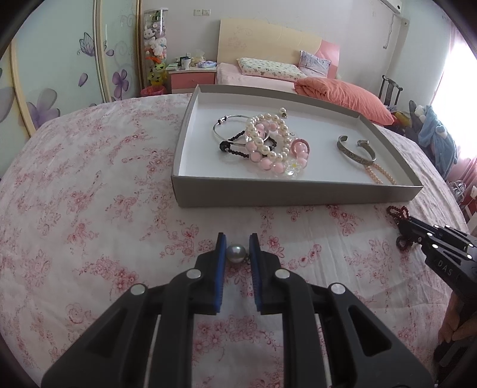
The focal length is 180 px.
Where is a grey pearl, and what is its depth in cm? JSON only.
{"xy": [235, 254], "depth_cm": 11.6}
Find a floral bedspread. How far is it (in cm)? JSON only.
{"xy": [89, 209], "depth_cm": 12.9}
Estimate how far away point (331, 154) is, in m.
0.222
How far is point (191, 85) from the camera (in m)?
1.559
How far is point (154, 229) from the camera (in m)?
0.129
